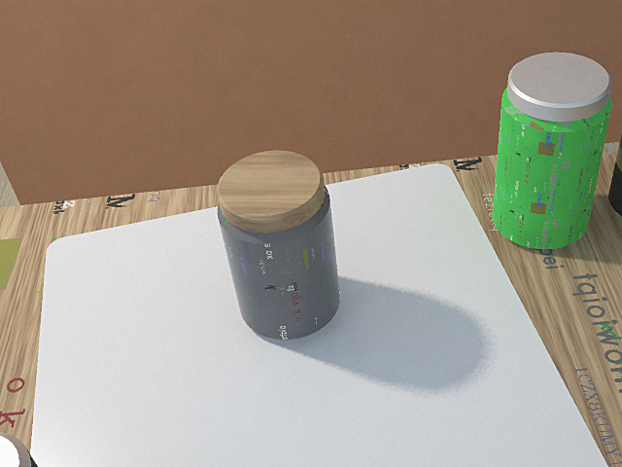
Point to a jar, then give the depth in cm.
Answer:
(550,149), 55.6 cm

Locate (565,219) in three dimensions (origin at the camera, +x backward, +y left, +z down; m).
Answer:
(-0.601, -0.194, -0.011)

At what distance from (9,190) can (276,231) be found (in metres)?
1.398

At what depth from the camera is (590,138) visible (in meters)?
0.553

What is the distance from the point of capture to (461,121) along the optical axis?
1.109 meters

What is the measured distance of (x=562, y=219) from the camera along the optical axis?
0.601 meters

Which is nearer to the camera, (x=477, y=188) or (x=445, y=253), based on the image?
(x=445, y=253)

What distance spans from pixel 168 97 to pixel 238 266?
57.2 cm

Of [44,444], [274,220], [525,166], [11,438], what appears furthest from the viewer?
[525,166]

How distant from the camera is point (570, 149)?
55.5 cm

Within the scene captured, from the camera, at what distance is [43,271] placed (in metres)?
0.667

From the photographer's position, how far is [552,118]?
542mm

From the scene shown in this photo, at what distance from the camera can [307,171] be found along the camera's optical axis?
53.1 centimetres

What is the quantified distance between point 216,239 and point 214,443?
0.651ft

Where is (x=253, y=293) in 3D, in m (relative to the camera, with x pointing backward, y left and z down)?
(-0.554, 0.041, 0.042)

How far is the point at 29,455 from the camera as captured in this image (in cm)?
38.5

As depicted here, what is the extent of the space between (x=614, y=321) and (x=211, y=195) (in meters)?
0.358

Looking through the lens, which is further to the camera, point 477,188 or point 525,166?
point 477,188
